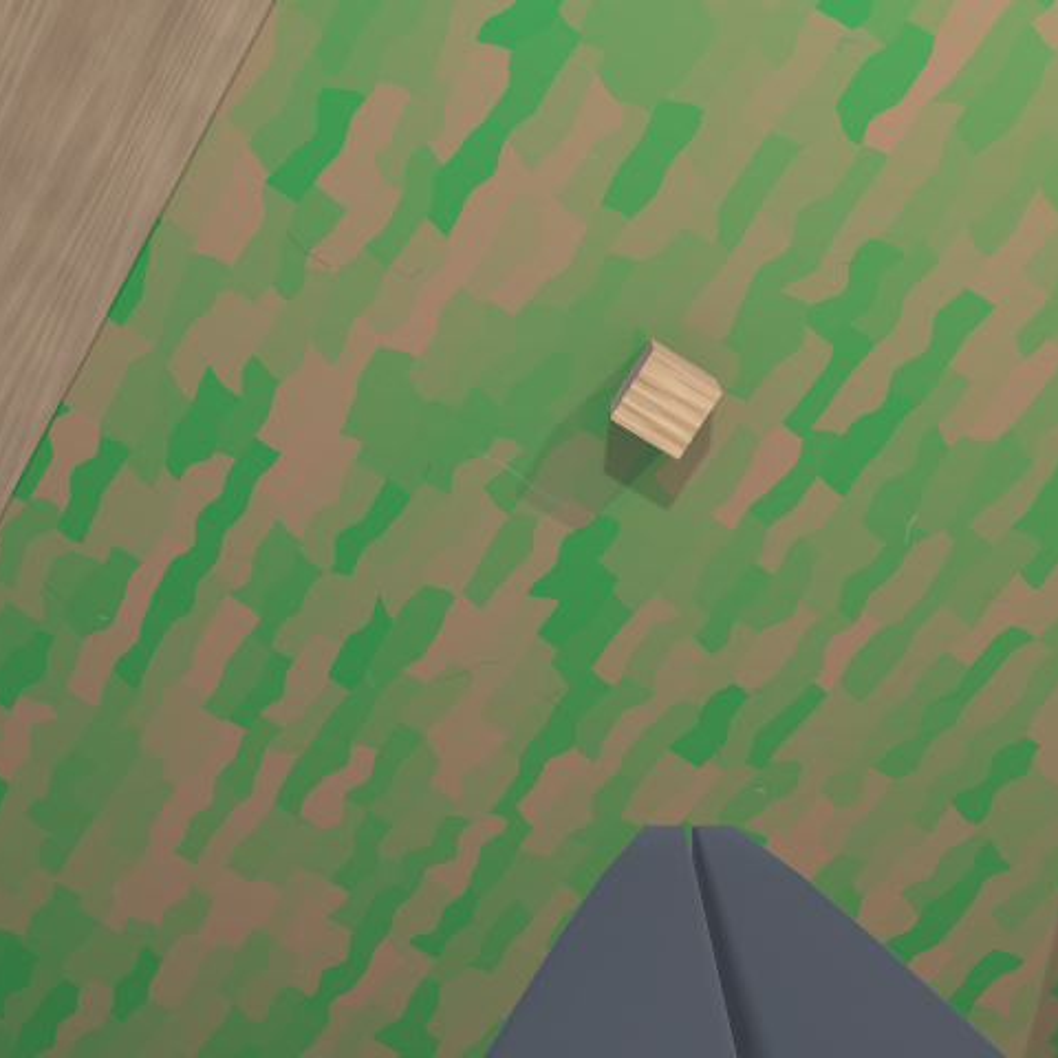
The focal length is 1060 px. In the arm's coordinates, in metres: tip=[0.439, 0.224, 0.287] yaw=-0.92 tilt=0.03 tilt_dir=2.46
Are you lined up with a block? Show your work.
Block: pixel (664, 400)
Spot straight below the gripper: (636, 360)
Gap right in the image ≈ 0.008 m
Gap up in the image ≈ -0.009 m
Image right, in the arm's axes = (cos(yaw), sin(yaw)) = (cos(-0.92), sin(-0.92)) = (0.606, -0.796)
Image up, in the arm's axes = (-sin(yaw), cos(yaw)) = (0.796, 0.606)
Move = gap right × image right + gap up × image up = 0.008 × (0.606, -0.796) + (-0.009) × (0.796, 0.606) = (-0.002, -0.012) m
New position = tip + move = (0.439, 0.224) + (-0.002, -0.012) = (0.437, 0.212) m
Length of the move = √((-0.002)² + (-0.012)²) = 0.012 m
Lined up (within 0.02 m)? 0.012 < 0.02, so yes
